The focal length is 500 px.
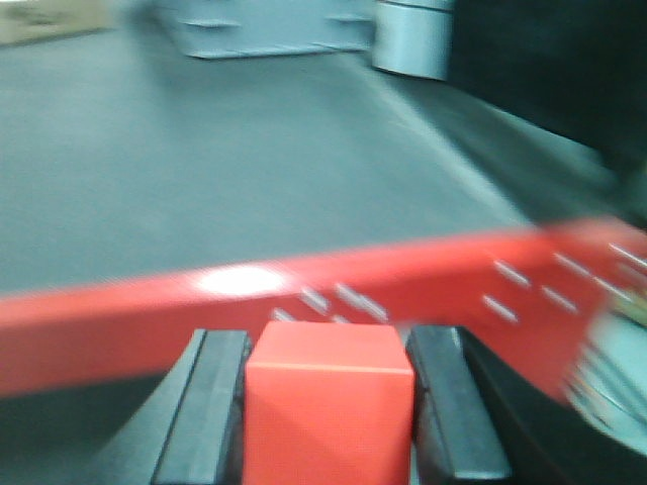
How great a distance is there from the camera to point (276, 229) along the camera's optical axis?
0.61m

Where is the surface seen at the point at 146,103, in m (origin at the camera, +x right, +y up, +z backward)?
(-0.313, 0.217, -0.891)

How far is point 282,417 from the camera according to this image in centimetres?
9.8

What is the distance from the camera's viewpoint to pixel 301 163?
2.472 feet

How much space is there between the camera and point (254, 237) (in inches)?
23.51

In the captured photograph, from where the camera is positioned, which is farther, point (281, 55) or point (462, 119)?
point (281, 55)

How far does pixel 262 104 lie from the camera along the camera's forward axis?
921mm

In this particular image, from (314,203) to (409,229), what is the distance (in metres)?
0.13

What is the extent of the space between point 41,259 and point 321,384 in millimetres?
537

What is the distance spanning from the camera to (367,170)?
29.45 inches

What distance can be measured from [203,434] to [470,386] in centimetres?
4.7

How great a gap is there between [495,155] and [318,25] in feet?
1.91

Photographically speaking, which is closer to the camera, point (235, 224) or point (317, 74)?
point (235, 224)

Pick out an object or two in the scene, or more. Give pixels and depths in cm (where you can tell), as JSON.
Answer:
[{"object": "magnetic block", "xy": [331, 403], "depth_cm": 9.7}, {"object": "red metal frame bar", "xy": [201, 313]}]

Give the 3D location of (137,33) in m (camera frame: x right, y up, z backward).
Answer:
(-0.447, 0.464, -1.217)

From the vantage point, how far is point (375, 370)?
0.314 ft

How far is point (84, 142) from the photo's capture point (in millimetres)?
758

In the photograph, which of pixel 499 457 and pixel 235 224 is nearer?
pixel 499 457
